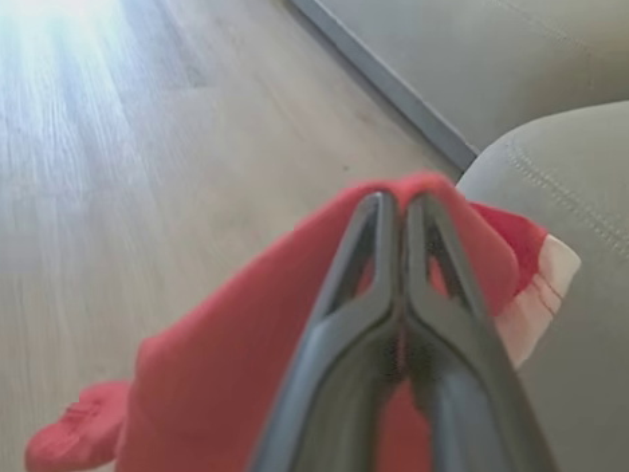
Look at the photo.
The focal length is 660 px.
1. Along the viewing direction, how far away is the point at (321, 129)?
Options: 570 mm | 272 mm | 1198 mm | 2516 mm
1198 mm
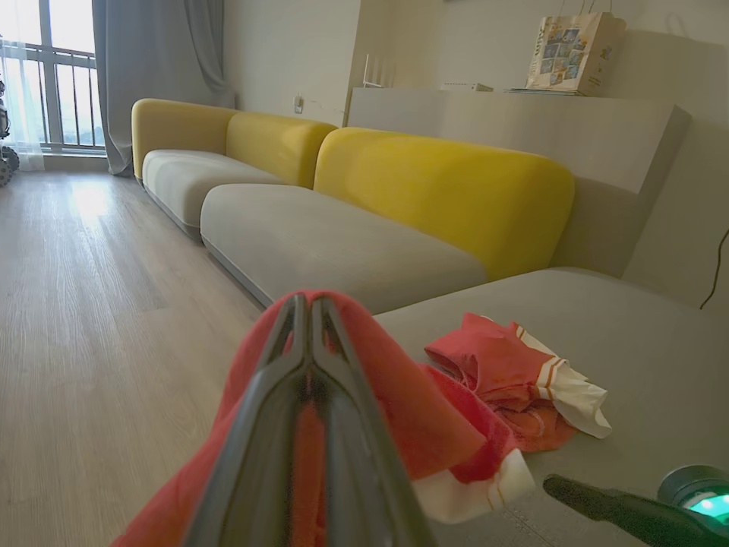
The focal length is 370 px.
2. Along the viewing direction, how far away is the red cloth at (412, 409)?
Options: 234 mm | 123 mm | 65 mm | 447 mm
123 mm
